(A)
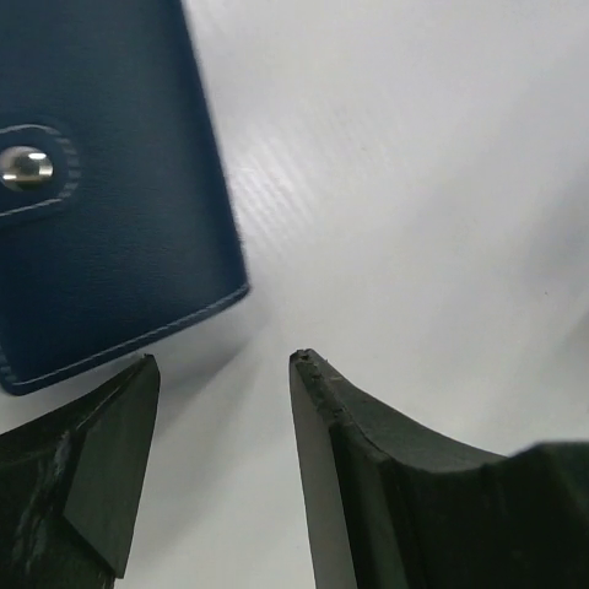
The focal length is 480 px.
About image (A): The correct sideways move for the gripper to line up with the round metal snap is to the left.
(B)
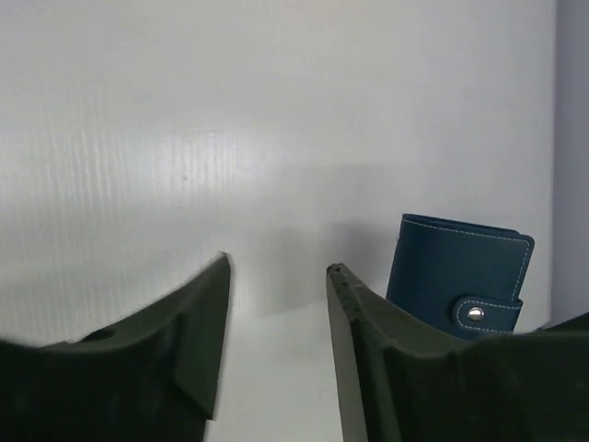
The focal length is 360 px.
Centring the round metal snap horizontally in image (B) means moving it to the left.
